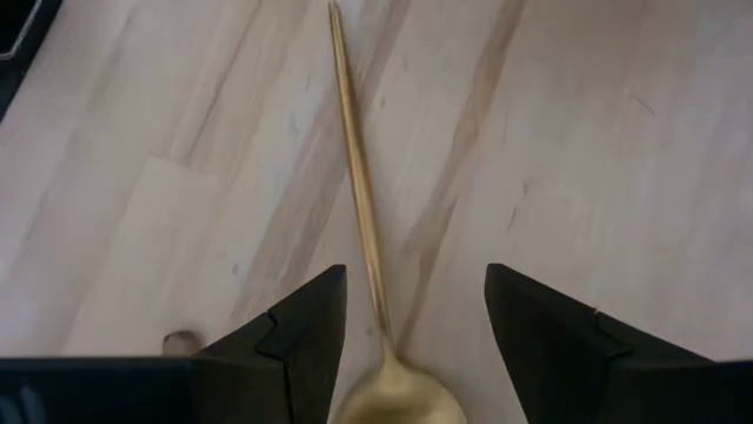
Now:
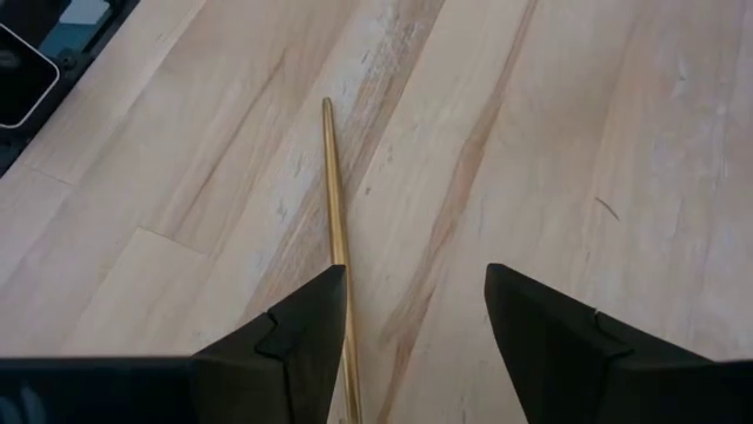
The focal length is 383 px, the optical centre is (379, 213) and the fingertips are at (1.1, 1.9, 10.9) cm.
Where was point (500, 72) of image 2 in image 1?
out of view
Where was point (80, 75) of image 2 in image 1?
out of view
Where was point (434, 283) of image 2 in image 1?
[456, 193]
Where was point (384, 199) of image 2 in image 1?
[400, 109]
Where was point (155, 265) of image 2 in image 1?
[173, 192]
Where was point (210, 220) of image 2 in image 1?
[222, 143]
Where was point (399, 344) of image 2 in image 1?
[422, 255]
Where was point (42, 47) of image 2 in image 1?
out of view
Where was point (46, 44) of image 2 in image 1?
out of view
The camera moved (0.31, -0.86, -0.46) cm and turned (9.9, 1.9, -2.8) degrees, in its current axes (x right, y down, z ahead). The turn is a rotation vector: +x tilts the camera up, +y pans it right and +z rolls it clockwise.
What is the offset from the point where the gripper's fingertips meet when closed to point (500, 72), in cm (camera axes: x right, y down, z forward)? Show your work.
In image 1: out of view, so can't triangulate
Depth by eye ≈ 18.7 cm
Right of the camera = (x − centre x) × depth / focal length = (500 − 379) × 18.7 / 383 = 5.9 cm
Down from the camera = (y − centre y) × depth / focal length = (72 − 213) × 18.7 / 383 = -6.9 cm
Offset = (right, down, depth) − fingertips = (5.9, -6.9, 18.7) − (1.1, 1.9, 10.9) = (4.8, -8.8, 7.8) cm
Between the fingers? no
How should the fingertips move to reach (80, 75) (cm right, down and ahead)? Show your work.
In image 1: out of view, so can't triangulate
Depth by eye ≈ 22.3 cm
Right of the camera ≈ -17.6 cm
Down from the camera ≈ -8.1 cm
Offset = (right, down, depth) − fingertips = (-17.6, -8.1, 22.3) − (1.1, 1.9, 10.9) = (-18.7, -10.0, 11.4) cm
Between the fingers? no
